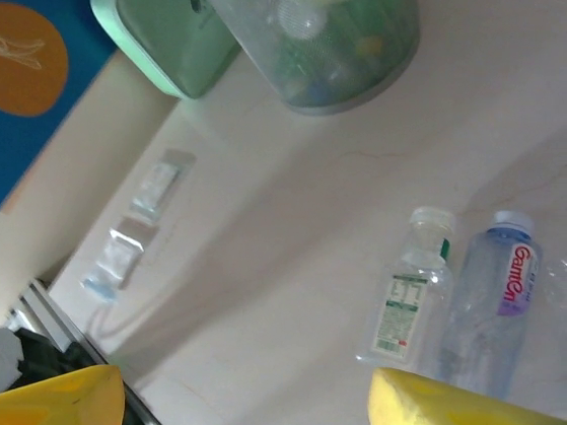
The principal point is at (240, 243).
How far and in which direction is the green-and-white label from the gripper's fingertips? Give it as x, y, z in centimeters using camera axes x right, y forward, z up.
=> 13.9, 24.3, -1.0
